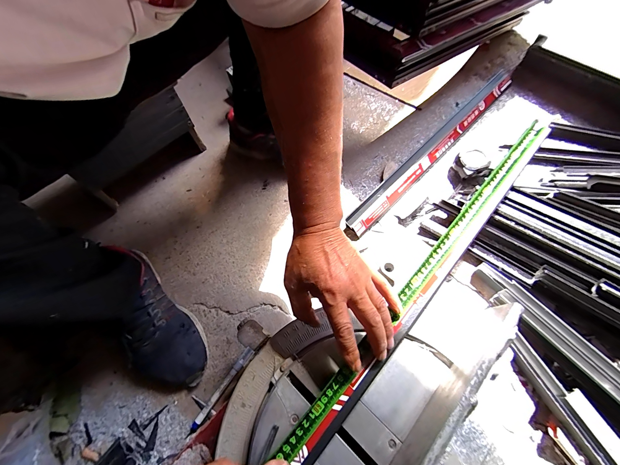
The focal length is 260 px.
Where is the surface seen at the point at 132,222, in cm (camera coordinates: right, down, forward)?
(-39.6, -2.2, 58.9)

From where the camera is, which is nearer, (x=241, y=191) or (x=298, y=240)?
(x=298, y=240)

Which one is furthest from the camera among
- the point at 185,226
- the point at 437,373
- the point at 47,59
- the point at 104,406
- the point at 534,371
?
the point at 185,226

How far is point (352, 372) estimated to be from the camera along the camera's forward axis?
1.027 ft

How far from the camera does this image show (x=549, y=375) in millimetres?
375

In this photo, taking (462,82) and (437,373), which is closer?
(437,373)

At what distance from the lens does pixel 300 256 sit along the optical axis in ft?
1.027

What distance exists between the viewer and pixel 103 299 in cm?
30.5

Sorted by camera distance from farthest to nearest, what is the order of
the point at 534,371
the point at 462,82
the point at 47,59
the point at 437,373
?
the point at 462,82 > the point at 534,371 > the point at 437,373 > the point at 47,59

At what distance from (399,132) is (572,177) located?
364 millimetres

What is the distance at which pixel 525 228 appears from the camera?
0.464 meters

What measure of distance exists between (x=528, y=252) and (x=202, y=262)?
0.602 metres

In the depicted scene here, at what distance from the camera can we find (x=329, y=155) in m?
0.299

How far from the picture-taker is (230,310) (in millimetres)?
487

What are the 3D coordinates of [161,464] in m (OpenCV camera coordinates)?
(-0.219, 0.343, 0.391)

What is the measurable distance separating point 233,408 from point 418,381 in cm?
23.7

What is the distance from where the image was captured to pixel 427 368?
338 millimetres

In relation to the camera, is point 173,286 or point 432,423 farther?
point 173,286

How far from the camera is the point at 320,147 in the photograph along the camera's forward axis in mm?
291

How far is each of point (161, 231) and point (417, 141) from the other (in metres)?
0.634

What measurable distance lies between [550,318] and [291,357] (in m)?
0.388

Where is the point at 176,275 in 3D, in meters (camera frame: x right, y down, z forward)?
(-0.267, 0.084, 0.525)

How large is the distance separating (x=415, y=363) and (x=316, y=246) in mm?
202
